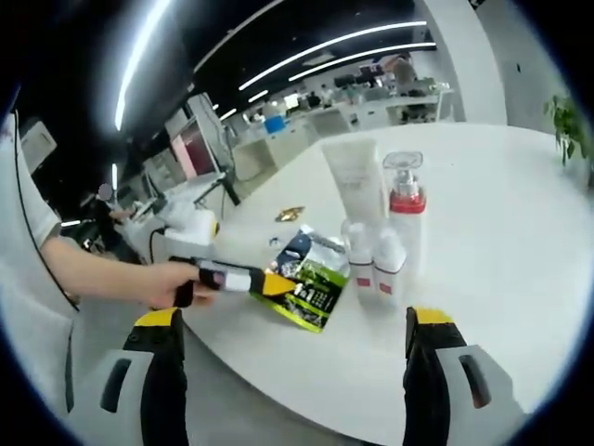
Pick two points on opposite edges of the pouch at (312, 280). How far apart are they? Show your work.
Physical span ~ 11.0 cm
Edges: (274, 261), (340, 294)
Span in the image = sqrt((340 - 274)**2 + (294 - 261)**2) = 74 px
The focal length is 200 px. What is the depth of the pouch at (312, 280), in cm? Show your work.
Distance = focal length * physical span / span in the image = 200 * 11.0 / 74 = 29.7 cm
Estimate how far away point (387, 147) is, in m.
0.65
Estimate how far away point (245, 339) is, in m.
0.25
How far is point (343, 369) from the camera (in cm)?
17.0
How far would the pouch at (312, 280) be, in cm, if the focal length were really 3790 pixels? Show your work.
Distance = focal length * physical span / span in the image = 3790 * 11.0 / 74 = 563.4 cm
